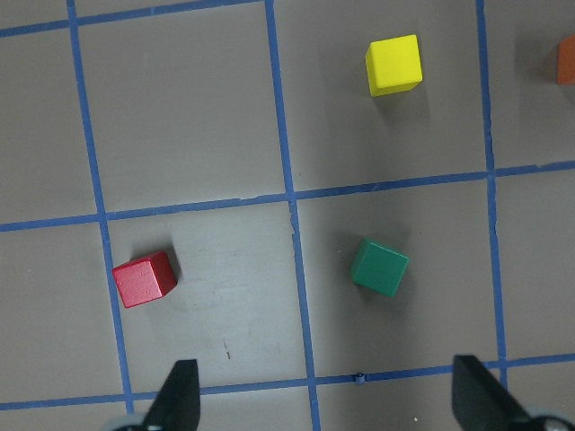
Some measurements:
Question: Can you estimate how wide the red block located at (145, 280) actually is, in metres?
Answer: 0.066 metres.

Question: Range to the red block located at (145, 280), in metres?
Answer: 0.478 metres.

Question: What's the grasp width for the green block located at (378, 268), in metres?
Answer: 0.056 metres.

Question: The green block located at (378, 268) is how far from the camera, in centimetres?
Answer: 46.3 centimetres.

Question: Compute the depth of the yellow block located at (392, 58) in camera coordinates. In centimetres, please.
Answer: 44.4 centimetres.

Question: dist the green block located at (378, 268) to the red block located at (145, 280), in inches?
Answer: 10.5 inches.

